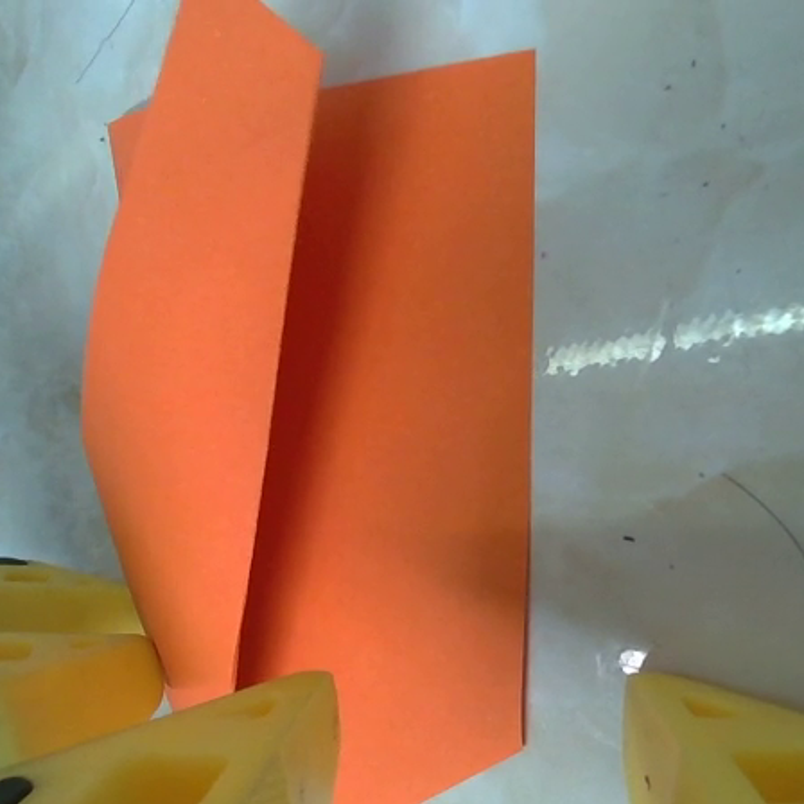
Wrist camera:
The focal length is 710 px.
so is the orange paper at 392,551 left of the tool tip or what
(yes/no) Answer: yes
Could you estimate how far the orange paper at 392,551 is from the camera? Answer: roughly 11.3 centimeters
